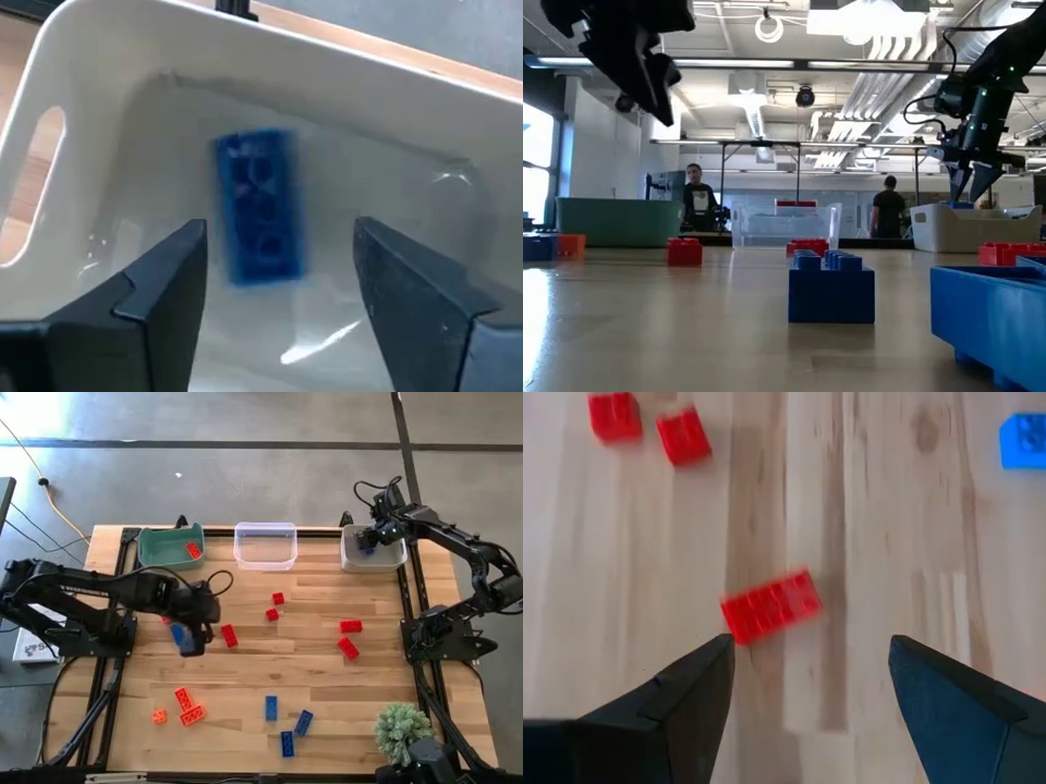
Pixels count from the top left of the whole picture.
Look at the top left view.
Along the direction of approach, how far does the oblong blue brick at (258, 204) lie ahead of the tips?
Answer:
Around 81 millimeters.
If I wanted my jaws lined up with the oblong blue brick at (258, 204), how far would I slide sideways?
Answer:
Left: 5 millimeters.
